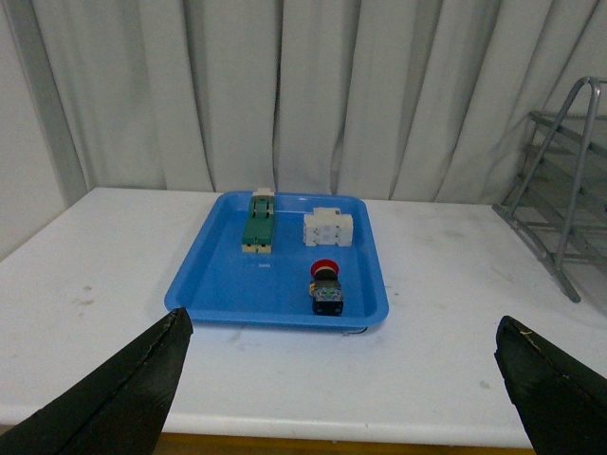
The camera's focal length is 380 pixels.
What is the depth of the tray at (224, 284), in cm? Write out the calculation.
Physical size ~ 26.2 cm
Opposite edges: (187, 254), (379, 265)
Size in pixels = sqrt((379 - 187)**2 + (265 - 254)**2) = 192 px
Depth = focal length * physical size / size in pixels = 380 * 26.2 / 192 = 51.9 cm
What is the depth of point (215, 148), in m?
0.685
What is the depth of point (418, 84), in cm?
61.4
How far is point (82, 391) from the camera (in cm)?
6.9
